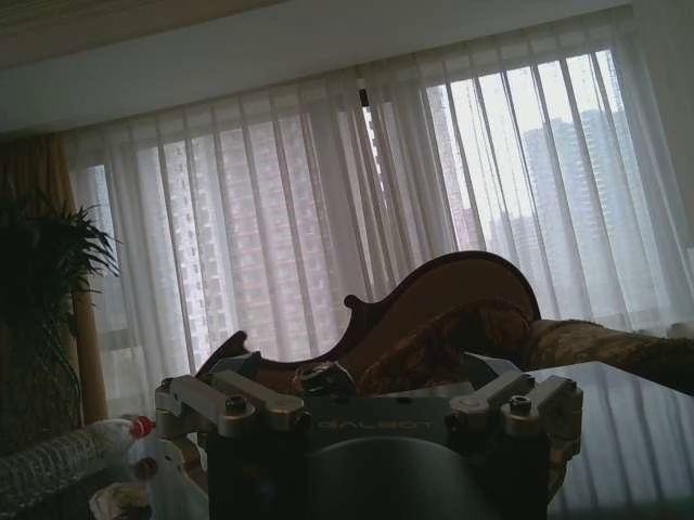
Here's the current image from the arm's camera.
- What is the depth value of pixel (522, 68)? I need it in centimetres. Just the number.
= 251.8
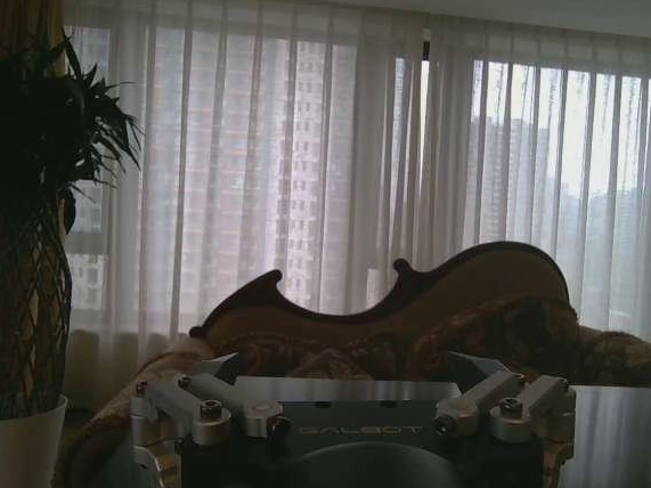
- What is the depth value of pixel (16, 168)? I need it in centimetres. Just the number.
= 159.3
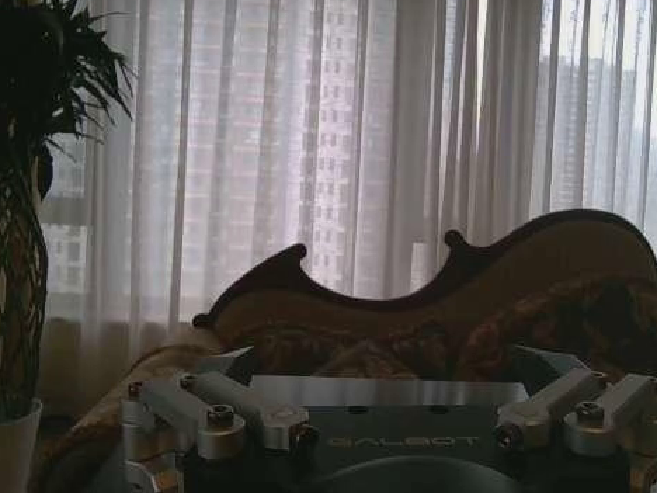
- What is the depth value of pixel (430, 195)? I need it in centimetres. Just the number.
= 251.7
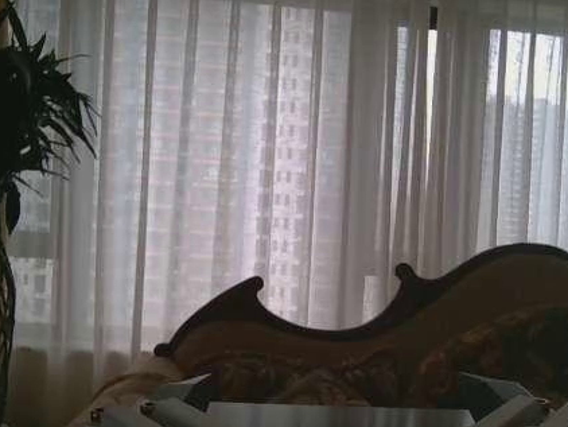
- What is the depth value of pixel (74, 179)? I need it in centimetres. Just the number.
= 245.8
